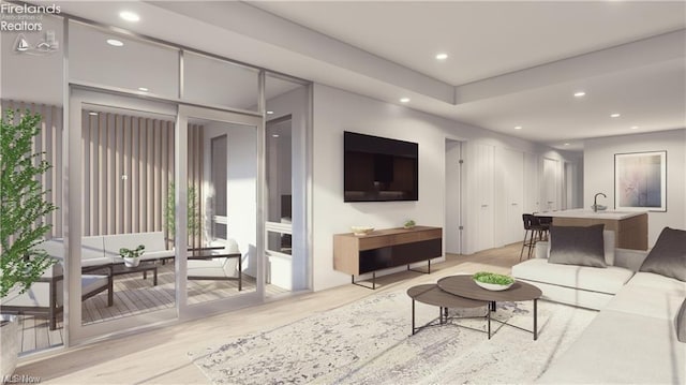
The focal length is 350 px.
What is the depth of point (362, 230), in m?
4.539
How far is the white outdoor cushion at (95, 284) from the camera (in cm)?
316.4
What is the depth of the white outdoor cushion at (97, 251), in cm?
333.2
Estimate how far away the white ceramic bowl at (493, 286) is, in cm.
288.7
